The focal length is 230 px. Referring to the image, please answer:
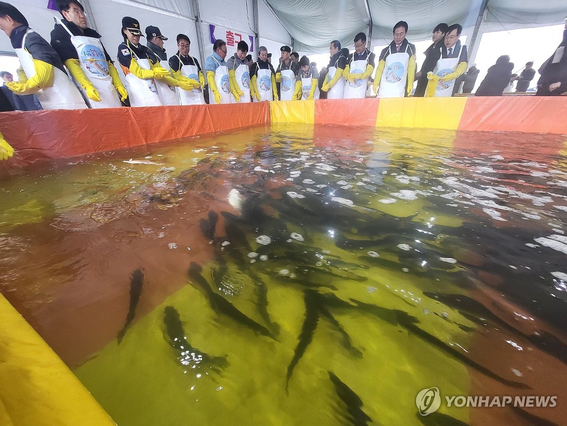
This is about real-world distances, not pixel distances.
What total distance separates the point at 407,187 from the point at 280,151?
1507 mm

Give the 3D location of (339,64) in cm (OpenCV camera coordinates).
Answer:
(130, -344, 538)

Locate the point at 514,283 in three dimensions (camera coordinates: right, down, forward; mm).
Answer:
(802, 245, 802)

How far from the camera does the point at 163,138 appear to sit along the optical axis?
3.39 metres

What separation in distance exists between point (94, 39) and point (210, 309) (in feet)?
14.5

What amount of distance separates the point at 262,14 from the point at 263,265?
1133 centimetres

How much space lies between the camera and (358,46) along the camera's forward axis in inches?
194

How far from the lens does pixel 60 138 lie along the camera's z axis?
2.41m

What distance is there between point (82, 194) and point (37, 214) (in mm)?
307

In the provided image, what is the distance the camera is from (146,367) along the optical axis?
58 centimetres

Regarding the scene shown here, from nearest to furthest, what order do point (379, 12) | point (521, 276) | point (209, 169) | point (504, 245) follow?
point (521, 276) < point (504, 245) < point (209, 169) < point (379, 12)

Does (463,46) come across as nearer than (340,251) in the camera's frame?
No

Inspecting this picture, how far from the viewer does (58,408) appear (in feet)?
1.27

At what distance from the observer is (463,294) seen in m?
0.77

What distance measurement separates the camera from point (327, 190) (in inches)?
61.7

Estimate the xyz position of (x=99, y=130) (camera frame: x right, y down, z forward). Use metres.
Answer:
(-2.15, -0.96, 2.71)

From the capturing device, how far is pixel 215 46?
16.1ft

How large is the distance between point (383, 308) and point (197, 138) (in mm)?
3592

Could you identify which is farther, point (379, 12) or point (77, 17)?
point (379, 12)

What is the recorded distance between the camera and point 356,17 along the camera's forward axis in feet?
28.4

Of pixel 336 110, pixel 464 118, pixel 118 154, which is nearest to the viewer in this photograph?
pixel 118 154

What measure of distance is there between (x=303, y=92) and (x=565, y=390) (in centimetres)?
709
